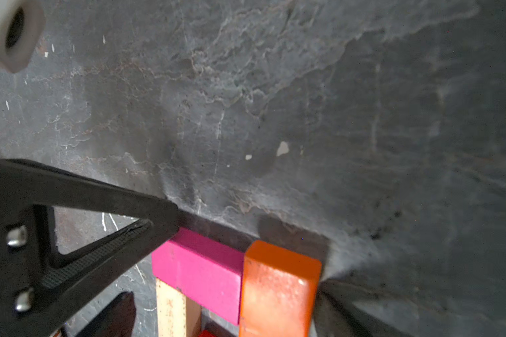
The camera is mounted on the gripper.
Input: Tell me the sideways distance I'd have to cover to line up with the orange side block at pixel (280,278). (Unit: millimeters) Tell me briefly.
Output: Roughly 20 mm to the right for the orange side block at pixel (280,278).
